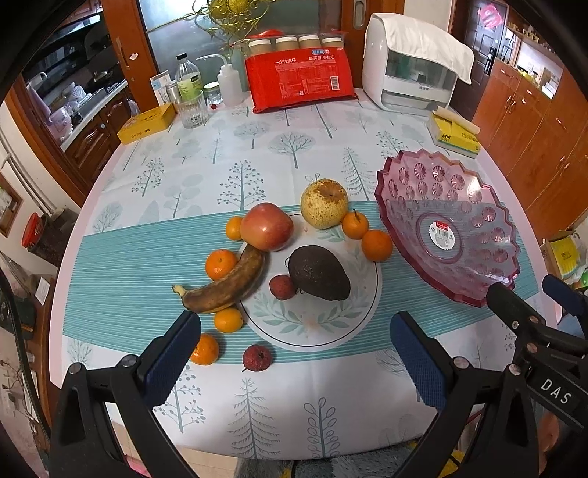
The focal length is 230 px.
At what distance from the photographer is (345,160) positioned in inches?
16.03

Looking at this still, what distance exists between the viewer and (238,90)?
51.7 centimetres

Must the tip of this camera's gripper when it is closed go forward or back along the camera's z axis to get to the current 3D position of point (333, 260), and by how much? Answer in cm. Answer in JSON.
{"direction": "forward", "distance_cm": 13.5}

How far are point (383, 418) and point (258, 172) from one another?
0.439 meters

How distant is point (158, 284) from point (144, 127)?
515 millimetres

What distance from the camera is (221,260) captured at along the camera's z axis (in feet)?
0.917

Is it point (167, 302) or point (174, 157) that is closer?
point (167, 302)

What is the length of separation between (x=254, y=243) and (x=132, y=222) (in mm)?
280

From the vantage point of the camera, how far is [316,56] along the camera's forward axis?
0.416m

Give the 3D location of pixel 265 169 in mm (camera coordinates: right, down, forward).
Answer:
(-50, -148, 401)

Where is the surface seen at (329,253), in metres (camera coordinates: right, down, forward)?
(0.045, 0.005, 0.270)

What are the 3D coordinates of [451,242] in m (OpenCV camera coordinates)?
(0.267, -0.012, 0.311)

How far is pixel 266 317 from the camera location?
0.279 meters

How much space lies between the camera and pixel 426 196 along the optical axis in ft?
1.124

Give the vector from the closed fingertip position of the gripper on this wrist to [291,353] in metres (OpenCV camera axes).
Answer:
(0.000, 0.092, 0.125)

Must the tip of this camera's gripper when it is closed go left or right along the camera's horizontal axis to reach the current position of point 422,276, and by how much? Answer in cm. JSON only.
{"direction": "right", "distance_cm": 14.3}

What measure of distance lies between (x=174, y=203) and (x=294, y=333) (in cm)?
31.2

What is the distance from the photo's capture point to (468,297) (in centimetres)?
20.6

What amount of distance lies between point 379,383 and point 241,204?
33.7 cm

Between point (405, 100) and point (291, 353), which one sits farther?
point (405, 100)

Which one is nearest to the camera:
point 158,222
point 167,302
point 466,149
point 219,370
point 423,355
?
point 423,355

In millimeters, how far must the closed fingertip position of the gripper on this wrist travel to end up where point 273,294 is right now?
147

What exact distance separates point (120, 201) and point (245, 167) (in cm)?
30.1

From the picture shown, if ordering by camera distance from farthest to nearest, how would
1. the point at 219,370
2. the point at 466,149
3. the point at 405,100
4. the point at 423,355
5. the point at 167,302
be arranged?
the point at 405,100
the point at 466,149
the point at 167,302
the point at 219,370
the point at 423,355

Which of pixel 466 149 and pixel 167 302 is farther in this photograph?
pixel 466 149

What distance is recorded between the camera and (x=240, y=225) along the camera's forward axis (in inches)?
11.40

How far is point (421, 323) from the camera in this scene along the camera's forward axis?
0.858 feet
